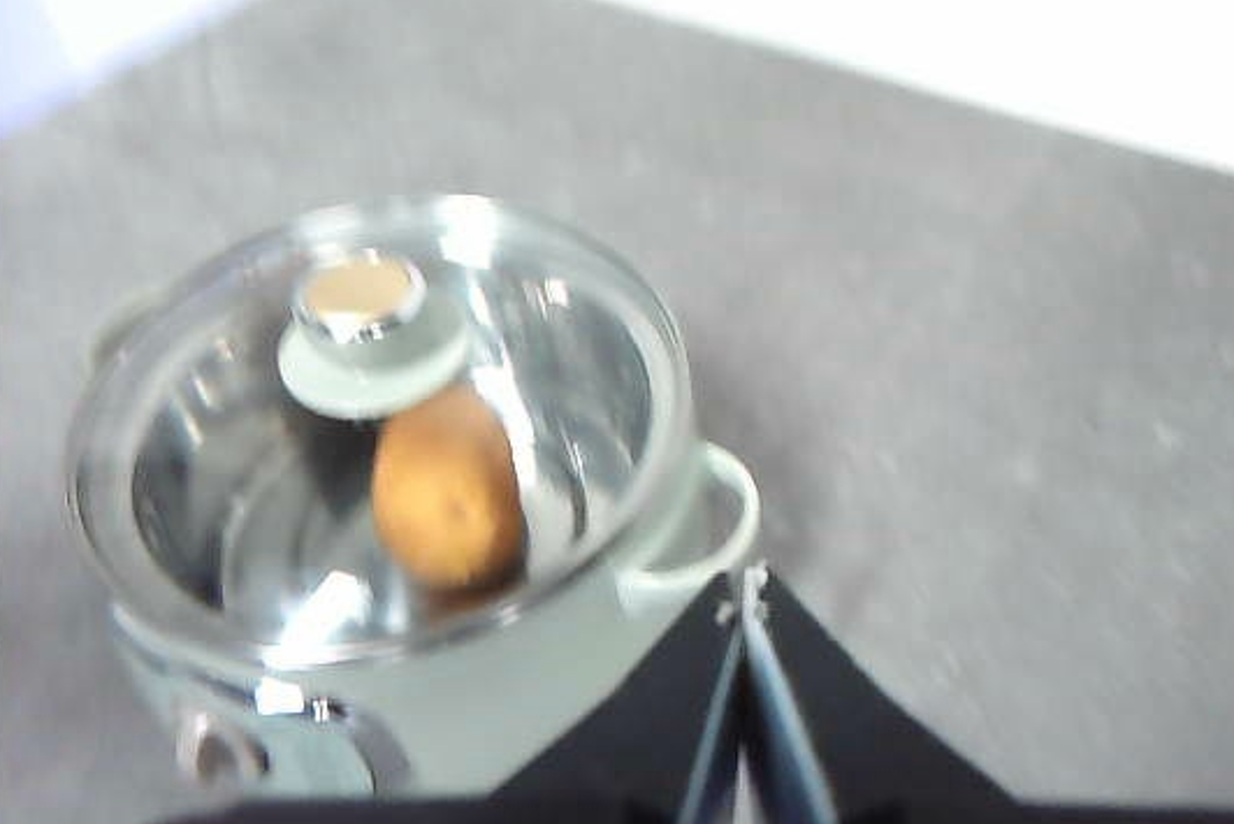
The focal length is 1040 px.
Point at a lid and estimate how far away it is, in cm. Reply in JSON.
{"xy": [240, 416], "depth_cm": 47.3}
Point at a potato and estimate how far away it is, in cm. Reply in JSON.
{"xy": [444, 493], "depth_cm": 43.5}
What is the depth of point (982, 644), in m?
0.500
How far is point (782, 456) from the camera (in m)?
0.579
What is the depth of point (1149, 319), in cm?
65.2
